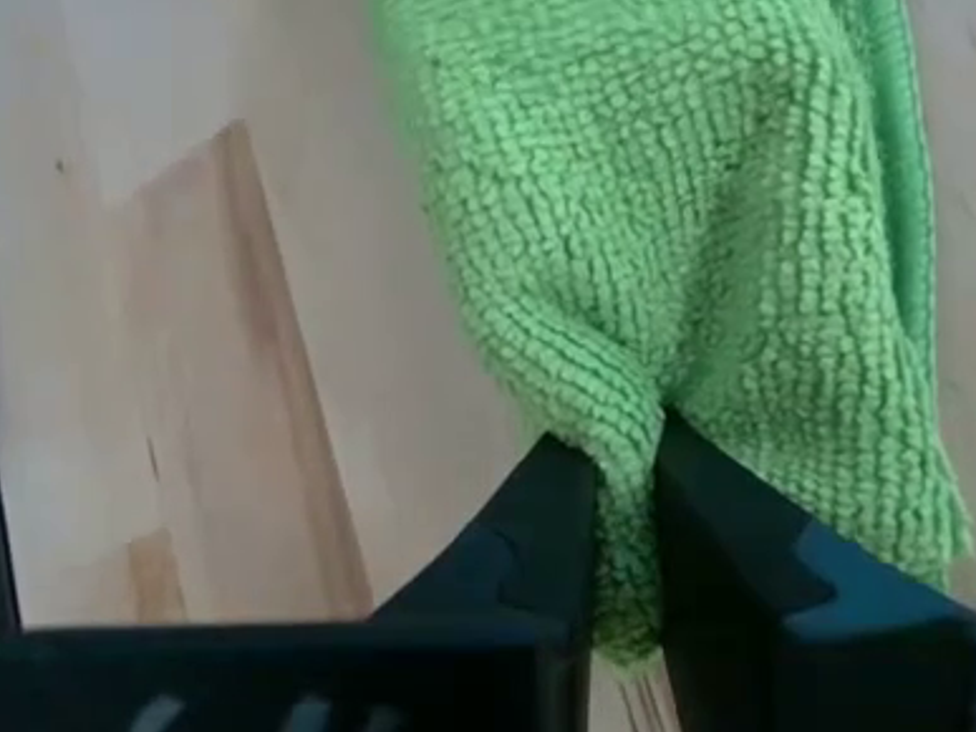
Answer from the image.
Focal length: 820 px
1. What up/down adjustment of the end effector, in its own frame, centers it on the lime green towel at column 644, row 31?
up 5.3 cm
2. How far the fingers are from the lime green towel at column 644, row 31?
5.3 cm
